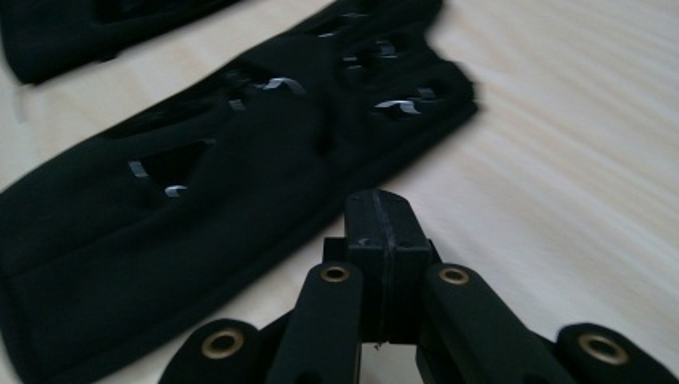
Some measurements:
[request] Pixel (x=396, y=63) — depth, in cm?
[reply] 15.6 cm.
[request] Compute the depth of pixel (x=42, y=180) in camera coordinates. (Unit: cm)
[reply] 13.2 cm.
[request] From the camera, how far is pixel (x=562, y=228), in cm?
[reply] 12.3 cm.
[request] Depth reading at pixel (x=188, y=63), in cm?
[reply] 17.5 cm.
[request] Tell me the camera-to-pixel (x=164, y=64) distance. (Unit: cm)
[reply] 17.6 cm.
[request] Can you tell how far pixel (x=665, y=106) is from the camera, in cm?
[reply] 14.2 cm.
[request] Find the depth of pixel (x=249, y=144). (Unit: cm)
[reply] 13.5 cm.
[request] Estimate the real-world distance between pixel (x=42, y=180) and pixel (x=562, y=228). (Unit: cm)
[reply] 19.4 cm.
